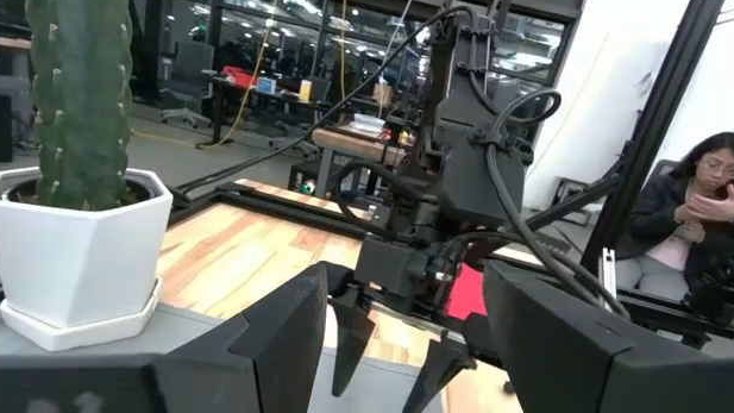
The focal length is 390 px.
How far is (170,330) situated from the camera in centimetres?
39.6

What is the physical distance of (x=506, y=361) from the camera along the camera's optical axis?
91 mm

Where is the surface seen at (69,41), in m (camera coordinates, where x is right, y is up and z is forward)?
(-0.228, 0.127, 0.295)

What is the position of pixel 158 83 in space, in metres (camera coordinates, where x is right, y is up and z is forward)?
(-2.714, 1.594, 5.013)

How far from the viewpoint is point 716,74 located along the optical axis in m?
3.237

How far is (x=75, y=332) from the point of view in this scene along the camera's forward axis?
33.6cm

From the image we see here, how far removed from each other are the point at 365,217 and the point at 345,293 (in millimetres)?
509

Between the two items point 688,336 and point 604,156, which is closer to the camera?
point 688,336

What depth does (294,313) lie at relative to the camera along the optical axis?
2.91 inches

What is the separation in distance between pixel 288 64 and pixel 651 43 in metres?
3.991

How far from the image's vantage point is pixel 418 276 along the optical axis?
10.49 inches

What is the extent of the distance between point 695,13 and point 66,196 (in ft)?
2.859

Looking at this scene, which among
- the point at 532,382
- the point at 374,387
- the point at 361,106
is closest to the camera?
the point at 532,382

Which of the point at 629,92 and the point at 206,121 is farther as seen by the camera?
the point at 206,121

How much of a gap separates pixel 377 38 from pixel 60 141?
473.2cm

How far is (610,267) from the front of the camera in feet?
2.226

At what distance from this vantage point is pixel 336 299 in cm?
33.4

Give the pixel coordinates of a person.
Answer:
(697, 208)
